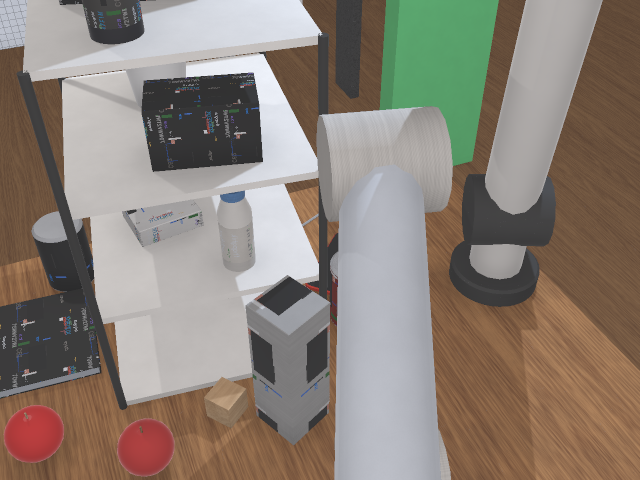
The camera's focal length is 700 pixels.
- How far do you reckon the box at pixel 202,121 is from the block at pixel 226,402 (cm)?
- I'd say 36.4 cm.
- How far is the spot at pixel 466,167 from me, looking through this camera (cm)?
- Estimated at 273.7 cm.
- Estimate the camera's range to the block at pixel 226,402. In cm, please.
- Maybe 89.8 cm.
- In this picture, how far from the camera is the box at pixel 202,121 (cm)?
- 75.4 cm, roughly.
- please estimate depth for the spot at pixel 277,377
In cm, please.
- The depth is 82.9 cm.
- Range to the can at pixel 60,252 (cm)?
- That's 104.9 cm.
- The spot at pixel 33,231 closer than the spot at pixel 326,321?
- No.
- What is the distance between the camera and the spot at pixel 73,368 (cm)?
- I'd say 97.2 cm.
